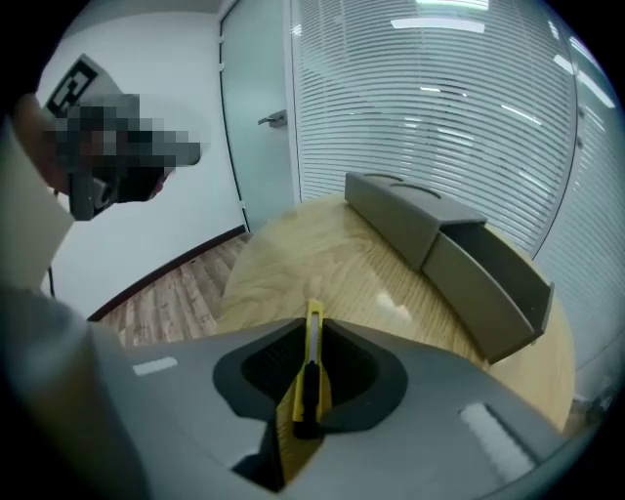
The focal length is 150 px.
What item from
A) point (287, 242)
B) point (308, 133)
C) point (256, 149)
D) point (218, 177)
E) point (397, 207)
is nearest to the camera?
point (397, 207)

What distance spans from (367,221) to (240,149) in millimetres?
1330

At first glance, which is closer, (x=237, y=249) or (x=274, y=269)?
(x=274, y=269)

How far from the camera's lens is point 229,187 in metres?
1.36

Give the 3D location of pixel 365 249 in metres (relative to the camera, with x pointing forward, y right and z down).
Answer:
(0.194, 0.070, 0.002)

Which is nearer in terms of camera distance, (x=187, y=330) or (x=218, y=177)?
(x=187, y=330)

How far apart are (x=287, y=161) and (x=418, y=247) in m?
0.86

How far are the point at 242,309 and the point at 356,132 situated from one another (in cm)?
66.1

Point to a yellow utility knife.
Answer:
[311, 362]

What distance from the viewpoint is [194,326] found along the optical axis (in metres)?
0.75

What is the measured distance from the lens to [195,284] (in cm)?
104.0

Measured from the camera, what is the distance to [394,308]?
0.12 meters

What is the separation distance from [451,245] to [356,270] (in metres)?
0.10

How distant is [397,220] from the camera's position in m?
0.17

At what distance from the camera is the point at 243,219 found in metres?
1.61

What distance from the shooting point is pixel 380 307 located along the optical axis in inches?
4.88

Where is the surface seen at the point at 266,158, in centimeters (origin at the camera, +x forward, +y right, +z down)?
(89.7, -32.7, -61.1)

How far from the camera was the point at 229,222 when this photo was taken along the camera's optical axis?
1521mm
